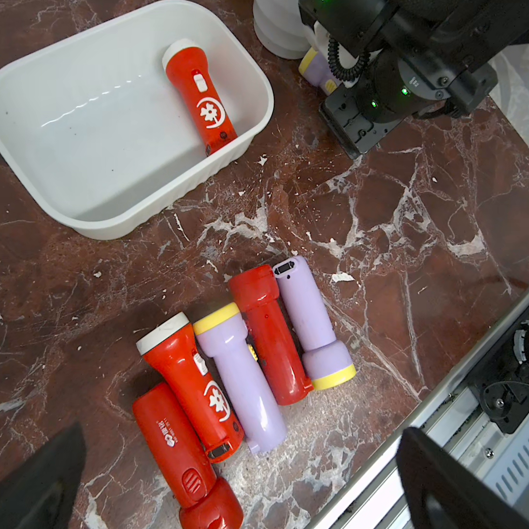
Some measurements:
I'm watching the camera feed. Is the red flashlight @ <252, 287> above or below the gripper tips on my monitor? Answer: Above.
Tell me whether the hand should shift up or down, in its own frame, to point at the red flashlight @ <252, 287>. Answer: down
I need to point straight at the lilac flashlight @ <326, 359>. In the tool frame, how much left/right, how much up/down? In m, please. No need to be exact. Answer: 0.08 to the right; 0.12 down
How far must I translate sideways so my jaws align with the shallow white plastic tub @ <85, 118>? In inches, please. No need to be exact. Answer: 6 to the left
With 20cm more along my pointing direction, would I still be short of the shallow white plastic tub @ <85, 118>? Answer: Yep.
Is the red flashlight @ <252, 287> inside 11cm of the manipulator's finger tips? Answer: Nope.
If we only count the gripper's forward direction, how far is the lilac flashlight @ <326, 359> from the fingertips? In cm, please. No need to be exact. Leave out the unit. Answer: 17
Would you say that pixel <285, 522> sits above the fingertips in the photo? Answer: Nope.
